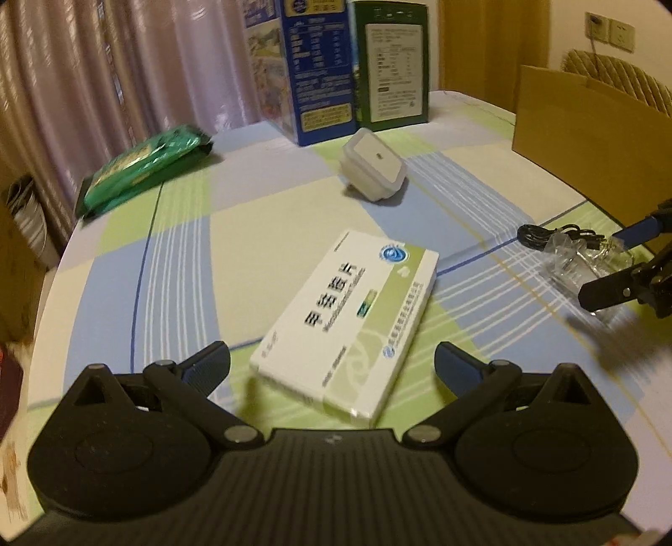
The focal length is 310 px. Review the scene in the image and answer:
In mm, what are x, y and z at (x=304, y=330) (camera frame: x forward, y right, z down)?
(168, -16, 34)

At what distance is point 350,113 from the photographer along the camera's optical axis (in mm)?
409

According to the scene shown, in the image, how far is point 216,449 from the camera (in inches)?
2.26

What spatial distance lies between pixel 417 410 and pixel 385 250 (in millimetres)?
105

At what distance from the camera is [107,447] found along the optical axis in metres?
0.04

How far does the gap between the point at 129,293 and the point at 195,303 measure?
76 millimetres

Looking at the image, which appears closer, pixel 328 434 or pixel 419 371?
pixel 328 434

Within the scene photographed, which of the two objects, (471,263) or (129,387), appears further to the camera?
(471,263)

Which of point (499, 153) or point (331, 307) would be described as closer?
point (331, 307)

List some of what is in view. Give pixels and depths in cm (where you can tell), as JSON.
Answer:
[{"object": "wall socket", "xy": [604, 27]}, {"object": "checked tablecloth", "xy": [176, 234], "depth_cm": 28.8}]

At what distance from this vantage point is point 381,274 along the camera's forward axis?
193 mm

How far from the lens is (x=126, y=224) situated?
1.036ft

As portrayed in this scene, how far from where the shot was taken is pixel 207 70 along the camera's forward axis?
3.344 ft

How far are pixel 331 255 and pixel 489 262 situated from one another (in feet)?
0.41

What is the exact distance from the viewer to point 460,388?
111mm

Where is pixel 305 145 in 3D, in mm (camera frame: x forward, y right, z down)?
(411, -39, -171)

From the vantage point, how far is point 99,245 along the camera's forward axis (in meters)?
0.29

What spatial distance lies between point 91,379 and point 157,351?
13.4 centimetres
